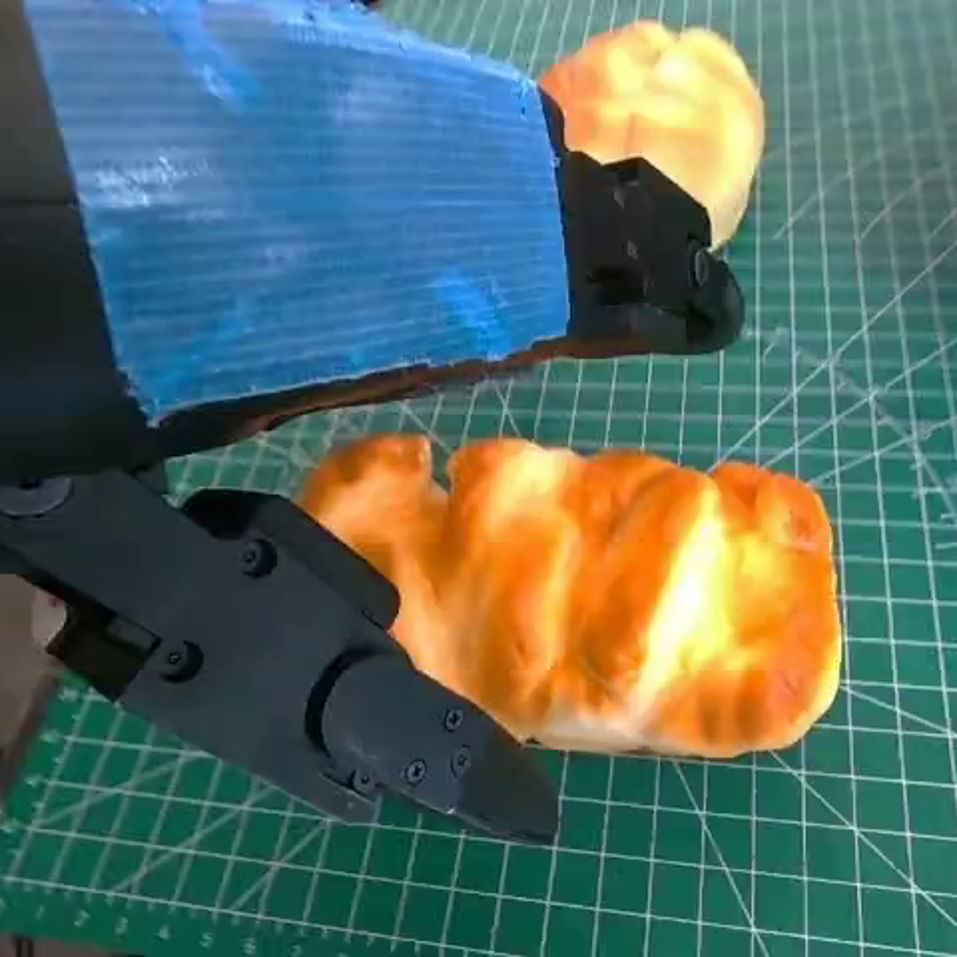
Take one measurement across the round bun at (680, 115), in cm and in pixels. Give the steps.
Actual span ≈ 6.0 cm
Edges: (582, 47), (757, 169)
Apparent span = √((757 - 582)² + (169 - 47)²) = 213 px
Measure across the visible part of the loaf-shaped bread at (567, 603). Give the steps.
Actual span ≈ 5.7 cm
Edges: (554, 748), (581, 455)
Apparent span = √((581 - 554)² + (748 - 455)²) = 294 px
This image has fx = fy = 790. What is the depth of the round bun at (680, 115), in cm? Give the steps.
Depth = focal length · actual span / apparent span = 790 · 6.0 / 213 = 22.3 cm
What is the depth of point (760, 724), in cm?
13.5
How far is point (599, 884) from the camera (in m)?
0.15
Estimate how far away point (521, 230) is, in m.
0.08
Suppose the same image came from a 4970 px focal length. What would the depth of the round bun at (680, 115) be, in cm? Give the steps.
Depth = focal length · actual span / apparent span = 4970 · 6.0 / 213 = 140.0 cm
